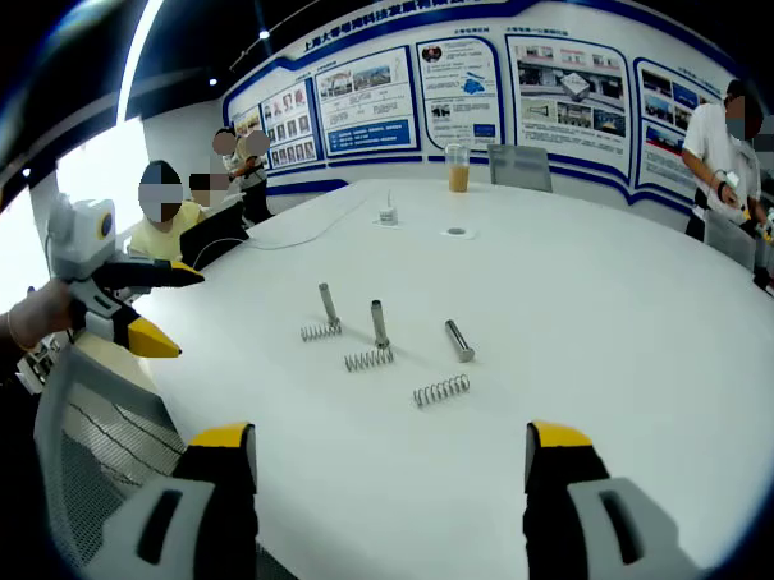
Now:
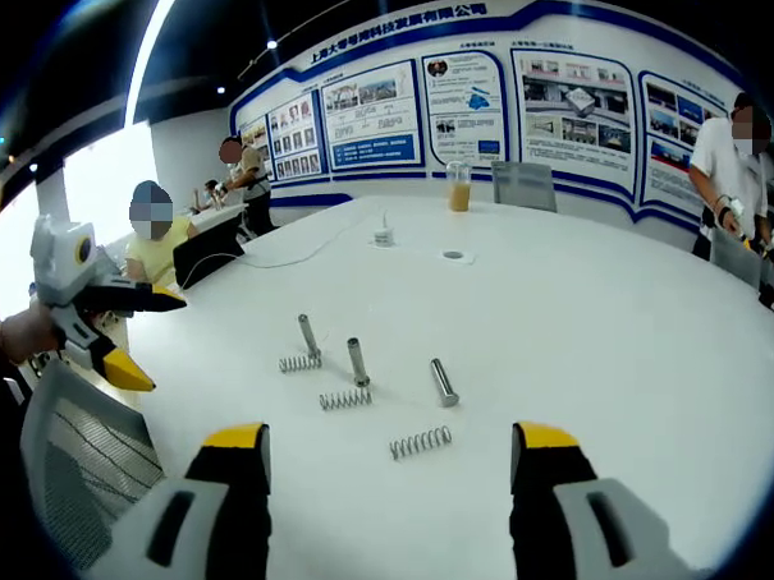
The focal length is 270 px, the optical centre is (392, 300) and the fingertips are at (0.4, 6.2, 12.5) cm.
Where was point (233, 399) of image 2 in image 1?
[254, 371]
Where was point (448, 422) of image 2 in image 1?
[466, 372]
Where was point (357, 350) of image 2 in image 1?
[379, 312]
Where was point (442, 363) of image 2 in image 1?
[456, 324]
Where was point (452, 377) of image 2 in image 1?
[466, 336]
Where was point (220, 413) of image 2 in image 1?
[241, 385]
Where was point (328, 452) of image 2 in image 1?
[354, 408]
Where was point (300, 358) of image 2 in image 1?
[320, 326]
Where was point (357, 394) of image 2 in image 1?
[379, 353]
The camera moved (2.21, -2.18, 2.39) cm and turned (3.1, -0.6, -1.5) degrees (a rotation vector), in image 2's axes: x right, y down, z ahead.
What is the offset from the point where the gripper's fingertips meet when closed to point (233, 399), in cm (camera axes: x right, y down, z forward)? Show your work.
Match in image 1: (254, 371)
Lens distortion: too large to triangulate
Depth by eye ≈ 26.0 cm
Right of the camera ≈ -18.5 cm
Down from the camera ≈ 11.5 cm
From the fingertips = (right, down, depth) - fingertips = (-18.5, 11.5, 26.0) - (0.4, 6.2, 12.5) = (-18.9, 5.3, 13.5) cm
If I closed now, would that point be between the fingertips? no
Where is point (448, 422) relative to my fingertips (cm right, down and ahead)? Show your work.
Match in image 1: (466, 372)
Lens distortion: too large to triangulate
Depth by eye ≈ 22.7 cm
Right of the camera ≈ 5.2 cm
Down from the camera ≈ 11.2 cm
From the fingertips = (right, down, depth) - fingertips = (5.2, 11.2, 22.7) - (0.4, 6.2, 12.5) = (4.8, 5.0, 10.2) cm
If I closed now, would that point be between the fingertips? no
